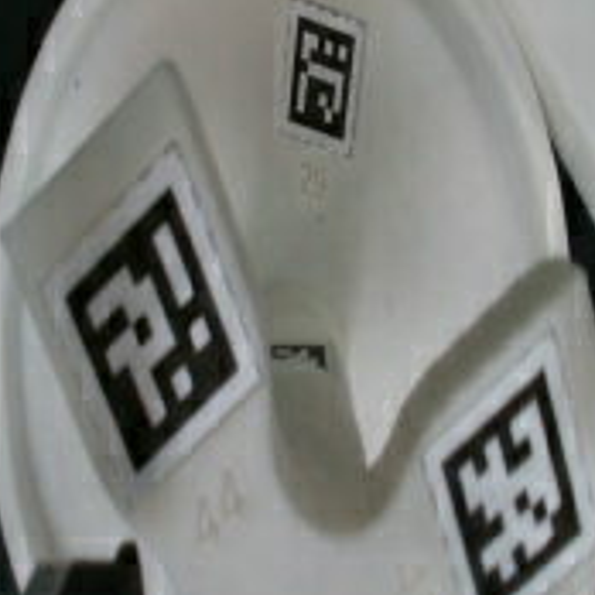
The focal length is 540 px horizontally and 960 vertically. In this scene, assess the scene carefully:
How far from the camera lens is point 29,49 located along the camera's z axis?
0.191m

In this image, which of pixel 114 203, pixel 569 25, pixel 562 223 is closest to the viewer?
pixel 114 203

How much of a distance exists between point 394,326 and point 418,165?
0.114 feet

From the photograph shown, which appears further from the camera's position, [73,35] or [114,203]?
[73,35]

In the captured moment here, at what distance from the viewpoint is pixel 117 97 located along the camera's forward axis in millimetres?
188

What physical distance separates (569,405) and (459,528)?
0.074 feet

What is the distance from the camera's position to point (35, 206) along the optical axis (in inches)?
3.37

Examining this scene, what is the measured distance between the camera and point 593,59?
16.5 centimetres

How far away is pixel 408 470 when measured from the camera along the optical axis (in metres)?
0.093

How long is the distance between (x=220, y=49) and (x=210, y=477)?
4.60 inches

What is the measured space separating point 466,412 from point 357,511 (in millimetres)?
22

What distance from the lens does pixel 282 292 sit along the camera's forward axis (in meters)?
0.194

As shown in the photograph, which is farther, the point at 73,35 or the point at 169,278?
the point at 73,35

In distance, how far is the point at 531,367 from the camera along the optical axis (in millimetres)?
91

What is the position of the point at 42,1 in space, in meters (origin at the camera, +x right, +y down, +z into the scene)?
(-0.085, -0.056, 0.189)

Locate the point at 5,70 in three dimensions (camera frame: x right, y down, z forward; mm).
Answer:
(-99, -43, 192)

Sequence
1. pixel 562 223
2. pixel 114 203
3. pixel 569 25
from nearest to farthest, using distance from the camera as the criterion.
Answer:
pixel 114 203
pixel 569 25
pixel 562 223

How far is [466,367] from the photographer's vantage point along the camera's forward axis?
93 mm

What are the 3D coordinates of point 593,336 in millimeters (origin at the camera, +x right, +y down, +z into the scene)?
(51, 4, 91)

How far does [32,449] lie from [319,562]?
0.489 feet

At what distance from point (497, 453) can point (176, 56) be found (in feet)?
0.447

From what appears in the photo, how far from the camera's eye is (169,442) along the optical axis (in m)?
0.090

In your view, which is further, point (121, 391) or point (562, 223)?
point (562, 223)
